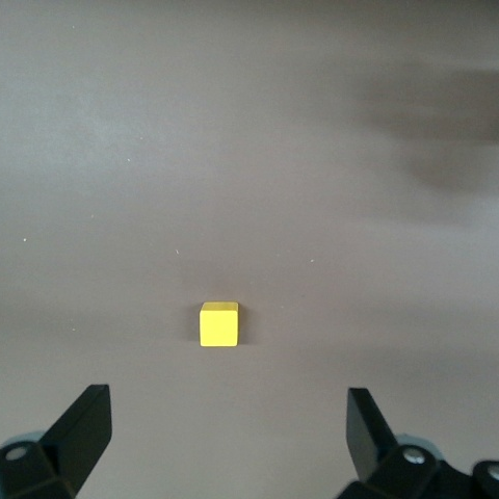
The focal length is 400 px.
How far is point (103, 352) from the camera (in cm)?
59.1
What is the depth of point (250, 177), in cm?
55.4
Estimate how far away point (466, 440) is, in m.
0.599
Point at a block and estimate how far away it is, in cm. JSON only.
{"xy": [219, 325], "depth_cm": 52.8}
